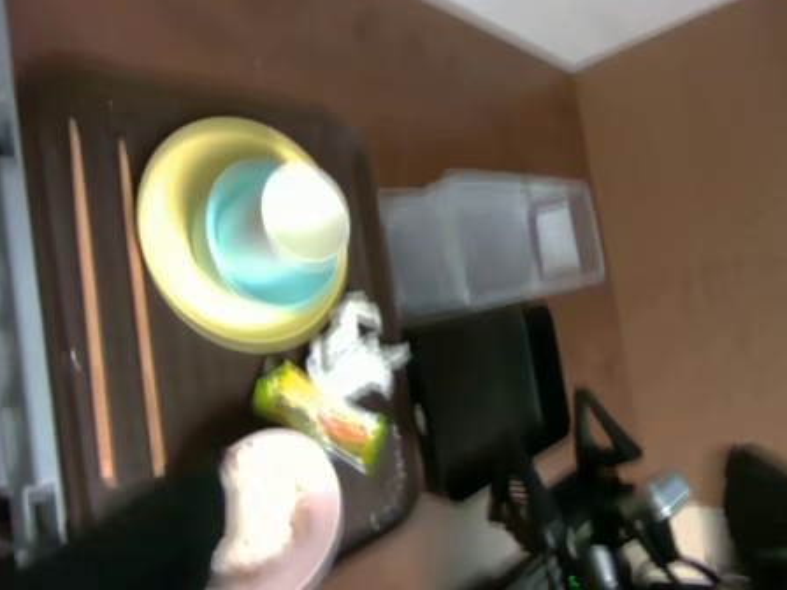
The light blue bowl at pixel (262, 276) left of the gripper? Yes.
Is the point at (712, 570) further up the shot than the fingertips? No.
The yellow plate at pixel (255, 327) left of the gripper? Yes.
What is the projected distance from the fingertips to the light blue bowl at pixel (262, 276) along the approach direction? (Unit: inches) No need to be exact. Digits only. 13
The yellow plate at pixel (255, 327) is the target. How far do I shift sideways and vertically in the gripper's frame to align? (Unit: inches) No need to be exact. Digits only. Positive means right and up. [-7, -7]
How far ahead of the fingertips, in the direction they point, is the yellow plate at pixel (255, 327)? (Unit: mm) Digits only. 329
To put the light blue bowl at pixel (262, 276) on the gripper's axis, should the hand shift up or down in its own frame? down
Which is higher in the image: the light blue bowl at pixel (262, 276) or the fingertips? The light blue bowl at pixel (262, 276).
